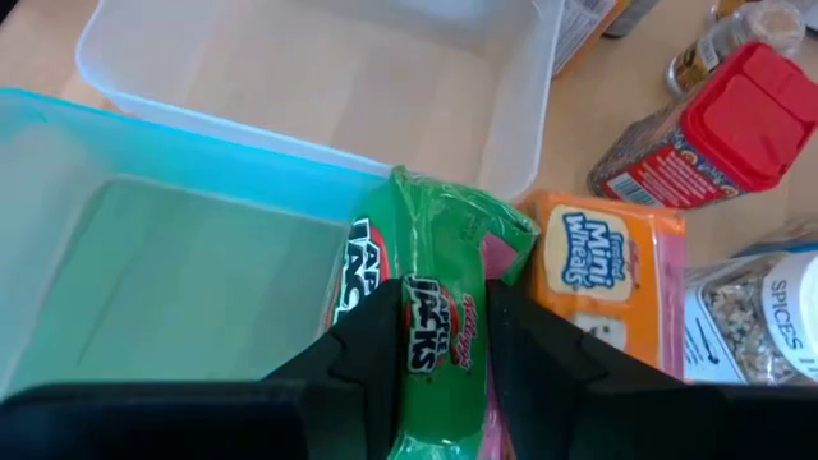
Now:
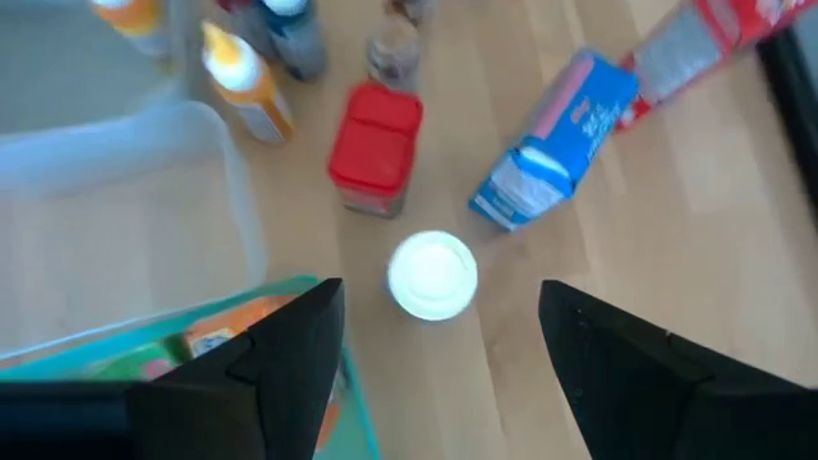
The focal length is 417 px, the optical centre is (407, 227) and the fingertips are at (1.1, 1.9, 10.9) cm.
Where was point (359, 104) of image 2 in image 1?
[758, 65]
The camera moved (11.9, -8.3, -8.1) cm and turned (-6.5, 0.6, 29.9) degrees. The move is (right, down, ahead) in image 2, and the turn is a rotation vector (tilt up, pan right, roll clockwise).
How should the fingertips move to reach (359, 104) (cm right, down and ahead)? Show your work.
In image 1: (758, 65)
Lens distortion: small
Corrected for the turn = (758, 65) rotated by (6.5, -0.6, -29.9) degrees = (629, -156)
Parallax in x = 629 − 359 = 270 px
Pixels from centre = 629 − 407 = 222 px
Depth = (focal length × move right − pixels from centre × move ahead) ÷ parallax = (417 × 11.9 − 222 × (-8.1)) ÷ 270 = (4962.3 − (-1798.2)) ÷ 270 = 6760.5 ÷ 270 = 25.0 cm
Right of the camera = (x − centre x) × depth ÷ focal length = (359 − 407) × 25.0 ÷ 417 = -2.9 cm
Down from the camera = (y − centre y) × depth ÷ focal length = (104 − 227) × 25.0 ÷ 417 = -7.4 cm
From the fingertips = (right, down, depth) − fingertips = (-2.9, -7.4, 25.0) − (1.1, 1.9, 10.9) = (-4.0, -9.3, 14.1) cm
Between the fingers? no
